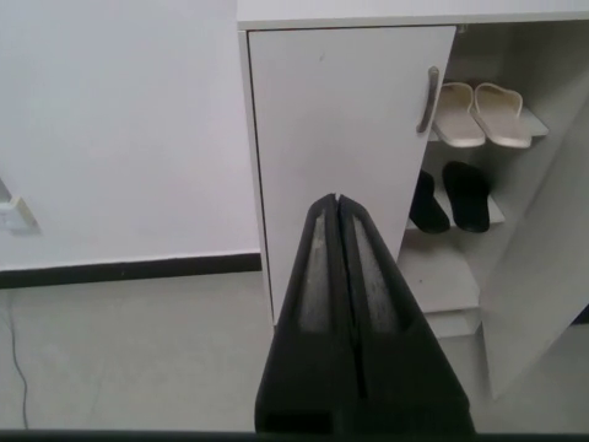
Tell me the distance between the camera and the spot at (x=210, y=96). In inches, please. Answer in JSON.
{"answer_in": 32.4}
Does the spot at (x=533, y=251) or the spot at (x=387, y=73) sit farther from the camera? Answer in JSON.
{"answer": "spot at (x=533, y=251)"}
Say whether the spot at (x=222, y=414) is located less than 60 inches from the camera that shot this. Answer in JSON.
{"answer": true}
depth from camera for the spot at (x=129, y=190)
In inches, please. Answer in JSON.
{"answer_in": 38.2}
Range to the spot at (x=88, y=145)? In inches, please. Answer in JSON.
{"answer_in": 34.5}
Any idea how far the spot at (x=210, y=96) is from the spot at (x=214, y=50)? In inches, please. Answer in JSON.
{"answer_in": 3.6}
At what distance from the camera does the spot at (x=214, y=50) appear? In inches, please. Answer in JSON.
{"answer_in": 30.0}
What's the as-the-crow-flies distance from the spot at (x=533, y=251) to the spot at (x=387, y=73)? In inches, please. Answer in JSON.
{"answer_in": 19.8}
